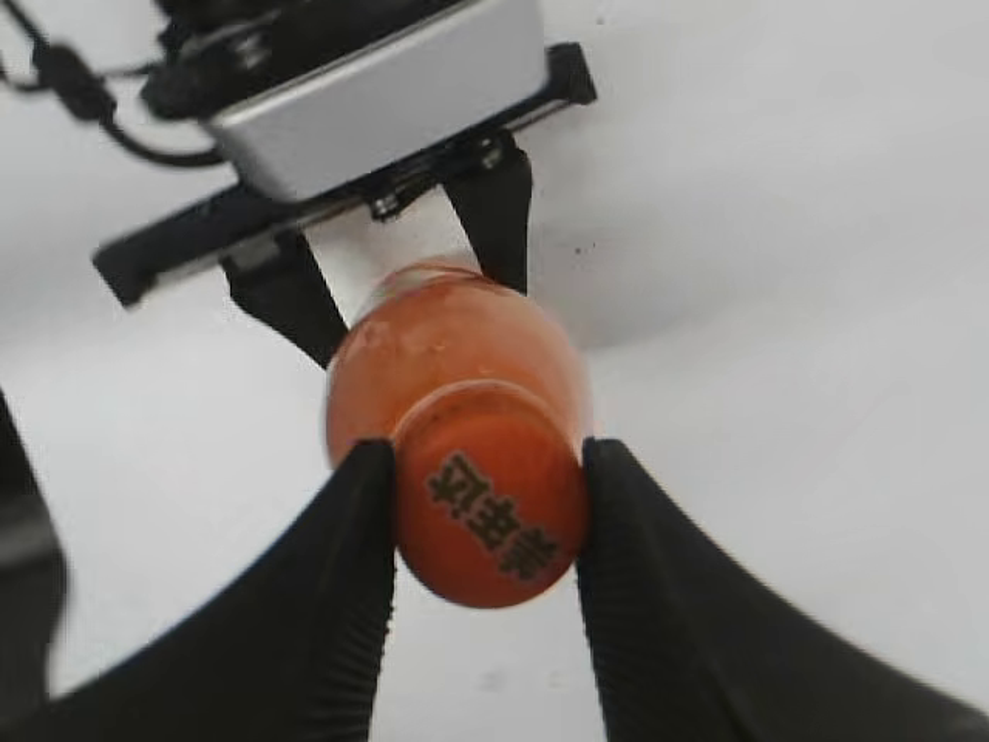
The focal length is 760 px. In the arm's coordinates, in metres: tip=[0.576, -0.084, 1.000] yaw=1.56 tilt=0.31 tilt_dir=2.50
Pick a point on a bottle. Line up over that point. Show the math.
Bottle: at (482, 470)
Where the gripper would land: (490, 501)
Offset right in the picture ≈ -0.003 m
Offset up in the picture ≈ 0.009 m
Picture right, in the arm's axes = (cos(yaw), sin(yaw)) = (cos(1.56), sin(1.56)) = (0.011, 1.000)
Picture up, in the arm's axes = (-sin(yaw), cos(yaw)) = (-1.000, 0.011)
Move = offset right * picture right + offset up * picture up = -0.003 * (0.011, 1.000) + 0.009 * (-1.000, 0.011) = (-0.009, -0.003) m
Goal = tip + move = (0.576, -0.084) + (-0.009, -0.003) = (0.567, -0.087) m
Length of the move = sqrt((-0.009)^2 + (-0.003)^2) = 0.009 m
Already lined up (within 0.02 m)? 0.009 < 0.02, so yes
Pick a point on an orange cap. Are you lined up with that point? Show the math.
Orange cap: at (492, 509)
Where the gripper would land: (490, 501)
Offset right in the picture ≈ -0.002 m
Offset up in the picture ≈ 0.004 m
Picture right, in the arm's axes = (cos(yaw), sin(yaw)) = (cos(1.56), sin(1.56)) = (0.011, 1.000)
Picture up, in the arm's axes = (-sin(yaw), cos(yaw)) = (-1.000, 0.011)
Move = offset right * picture right + offset up * picture up = -0.002 * (0.011, 1.000) + 0.004 * (-1.000, 0.011) = (-0.004, -0.002) m
Goal = tip + move = (0.576, -0.084) + (-0.004, -0.002) = (0.572, -0.086) m
Length of the move = sqrt((-0.004)^2 + (-0.002)^2) = 0.004 m
Lined up (within 0.02 m)? 0.004 < 0.02, so yes
